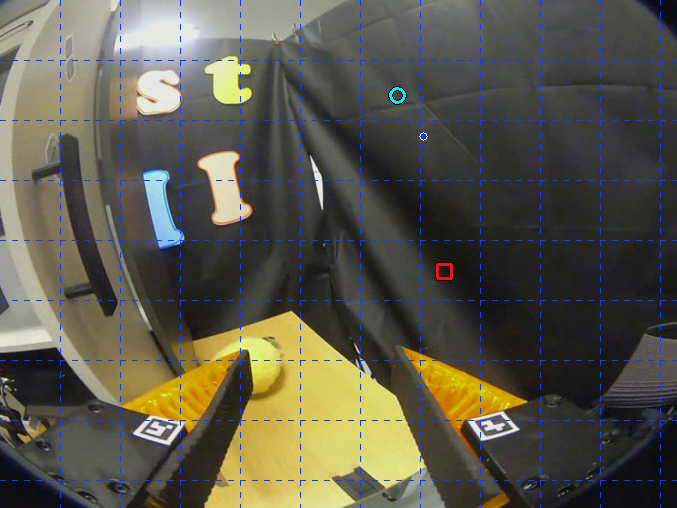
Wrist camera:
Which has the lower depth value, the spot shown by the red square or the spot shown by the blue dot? the spot shown by the blue dot
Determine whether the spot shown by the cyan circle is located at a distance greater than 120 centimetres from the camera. no
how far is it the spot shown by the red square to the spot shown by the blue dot 42.2 centimetres
